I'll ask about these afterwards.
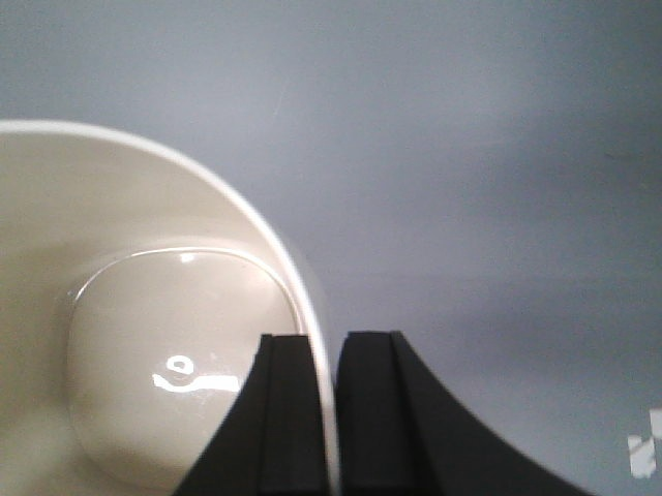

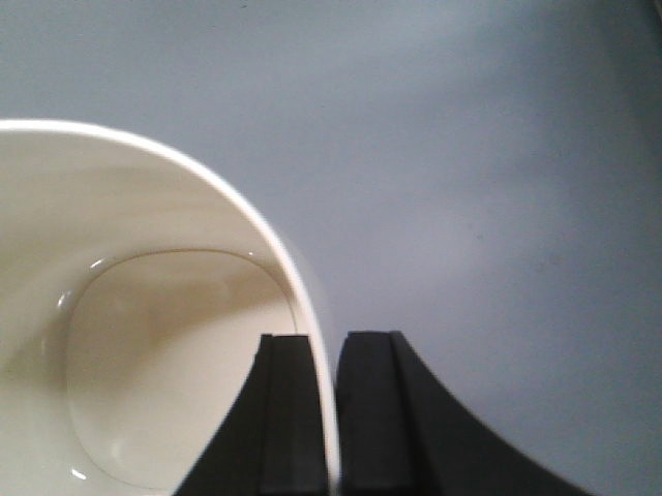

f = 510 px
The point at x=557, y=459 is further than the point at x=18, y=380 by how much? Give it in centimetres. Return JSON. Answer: {"answer_cm": 80.3}
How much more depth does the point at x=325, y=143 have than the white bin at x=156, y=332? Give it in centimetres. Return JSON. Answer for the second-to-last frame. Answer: {"answer_cm": 97.0}
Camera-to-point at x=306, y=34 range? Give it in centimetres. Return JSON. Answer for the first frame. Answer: {"answer_cm": 122.0}
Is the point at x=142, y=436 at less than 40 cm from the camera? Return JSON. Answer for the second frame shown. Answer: {"answer": true}
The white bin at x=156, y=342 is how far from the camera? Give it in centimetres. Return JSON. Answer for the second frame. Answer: {"answer_cm": 19.5}
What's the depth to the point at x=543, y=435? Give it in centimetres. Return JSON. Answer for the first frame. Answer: {"answer_cm": 98.7}
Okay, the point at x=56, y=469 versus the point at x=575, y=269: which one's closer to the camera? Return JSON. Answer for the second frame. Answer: {"answer": "point at x=56, y=469"}
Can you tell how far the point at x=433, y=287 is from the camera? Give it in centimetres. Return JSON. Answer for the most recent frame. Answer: {"answer_cm": 107.1}
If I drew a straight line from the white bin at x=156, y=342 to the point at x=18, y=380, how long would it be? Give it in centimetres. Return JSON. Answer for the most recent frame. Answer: {"answer_cm": 4.5}
